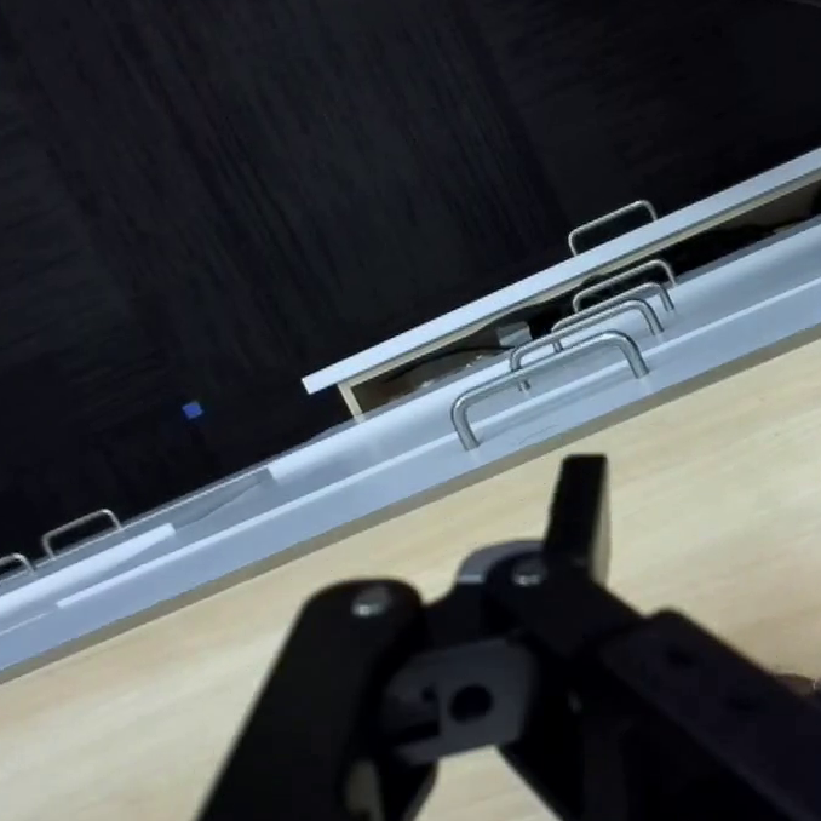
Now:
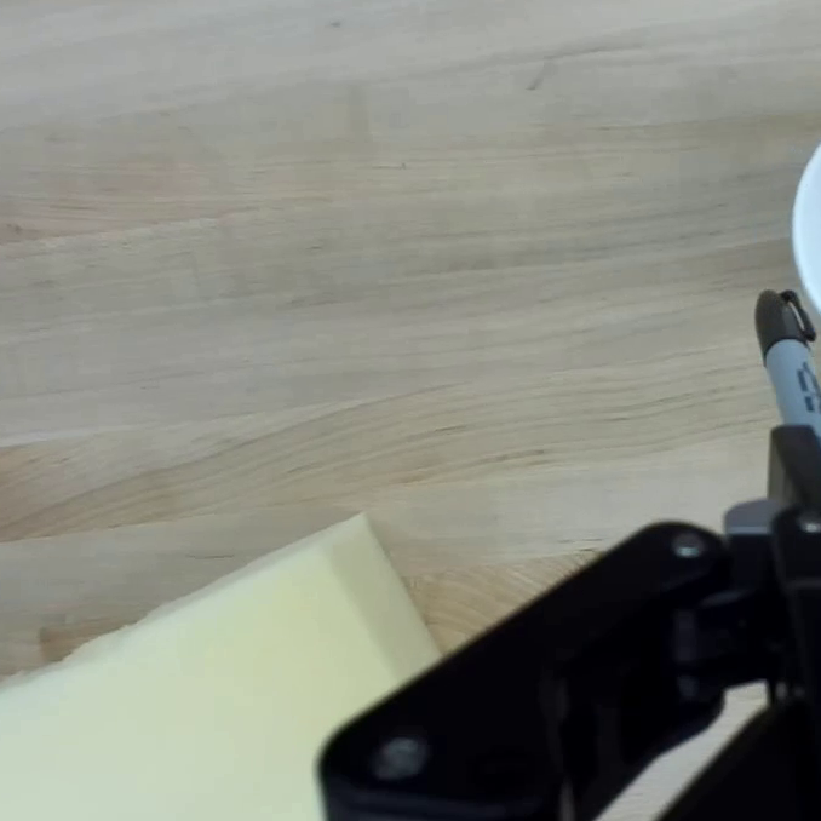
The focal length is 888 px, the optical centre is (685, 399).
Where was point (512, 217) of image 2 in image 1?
hidden
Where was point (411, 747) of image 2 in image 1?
on the gripper
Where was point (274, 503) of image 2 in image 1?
out of view
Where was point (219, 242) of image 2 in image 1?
out of view
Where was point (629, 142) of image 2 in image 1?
hidden
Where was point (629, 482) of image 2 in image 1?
out of view
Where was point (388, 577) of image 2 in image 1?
out of view
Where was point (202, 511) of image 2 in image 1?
out of view
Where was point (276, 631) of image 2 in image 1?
out of view
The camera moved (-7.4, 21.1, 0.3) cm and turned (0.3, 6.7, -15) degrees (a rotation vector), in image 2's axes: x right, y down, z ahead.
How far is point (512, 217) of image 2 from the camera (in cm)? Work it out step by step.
Same point in image 1: hidden, so can't triangulate
Depth by eye ≈ 36.9 cm
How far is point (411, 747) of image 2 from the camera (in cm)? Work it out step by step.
Same point in image 1: it moves with the camera, so can't triangulate
Depth by eye ≈ 8.4 cm
